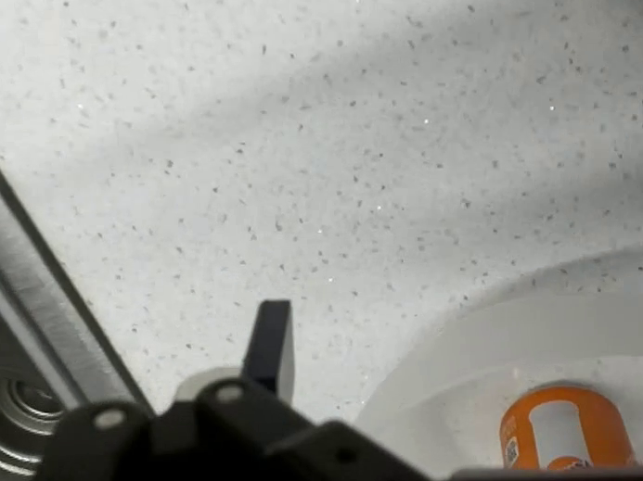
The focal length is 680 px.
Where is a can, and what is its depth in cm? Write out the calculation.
Location: (561, 432)
Edge pixels: (500, 430), (623, 422)
Size in the image = √((623 − 500)² + (430 − 422)²) = 123 px
Physical size ≈ 5.4 cm
Depth = focal length × physical size ÷ size in the image = 680 × 5.4 ÷ 123 = 29.9 cm
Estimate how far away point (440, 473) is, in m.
0.344
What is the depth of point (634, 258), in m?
0.284
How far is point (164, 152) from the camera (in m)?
0.281
